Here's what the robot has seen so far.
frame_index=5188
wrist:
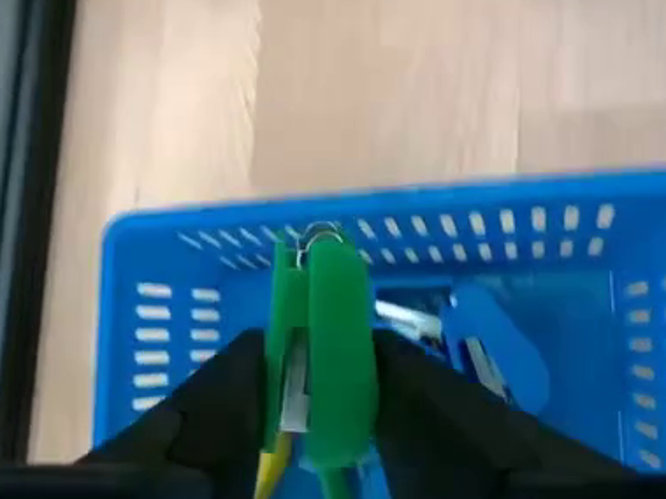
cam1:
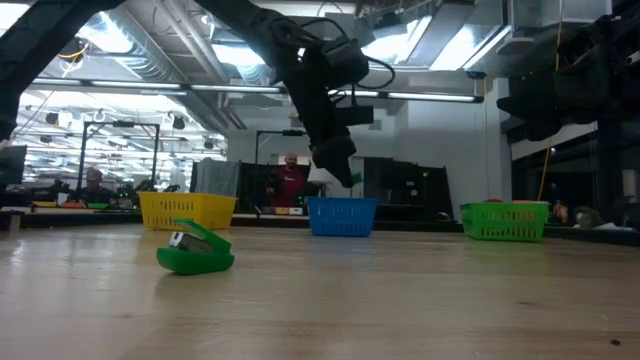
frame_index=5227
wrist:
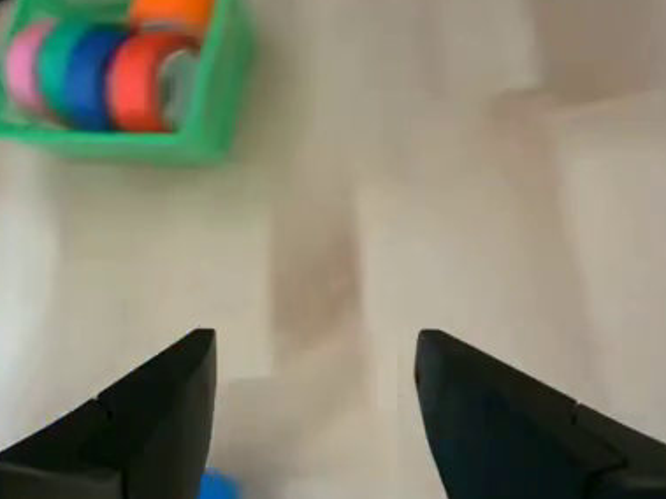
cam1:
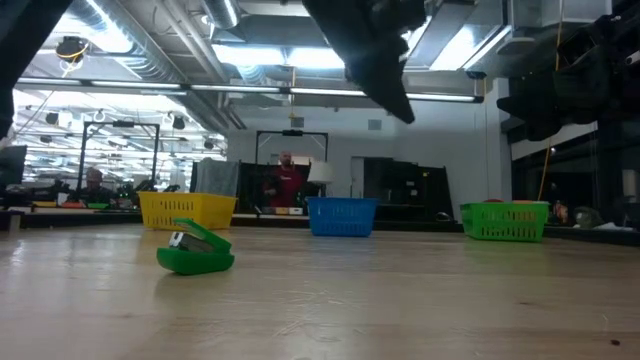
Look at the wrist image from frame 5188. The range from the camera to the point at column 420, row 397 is 80 millimeters.
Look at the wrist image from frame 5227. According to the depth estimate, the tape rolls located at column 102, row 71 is 280 millimeters from the camera.
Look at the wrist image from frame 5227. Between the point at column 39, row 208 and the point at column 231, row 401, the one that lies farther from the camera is the point at column 39, row 208.
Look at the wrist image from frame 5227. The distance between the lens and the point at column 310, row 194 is 294 millimeters.
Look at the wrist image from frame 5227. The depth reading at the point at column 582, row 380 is 237 millimeters.
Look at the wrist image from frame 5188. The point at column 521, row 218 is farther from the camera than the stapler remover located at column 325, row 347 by 50 millimeters.
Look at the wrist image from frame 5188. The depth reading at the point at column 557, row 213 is 138 millimeters.
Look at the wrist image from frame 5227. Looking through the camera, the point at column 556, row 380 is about 239 millimeters away.
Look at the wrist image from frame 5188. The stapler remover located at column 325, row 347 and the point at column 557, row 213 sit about 74 millimeters from each other.
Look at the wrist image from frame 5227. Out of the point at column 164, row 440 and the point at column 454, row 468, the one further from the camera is the point at column 454, row 468.
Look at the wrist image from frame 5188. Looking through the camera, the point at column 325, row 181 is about 204 millimeters away.
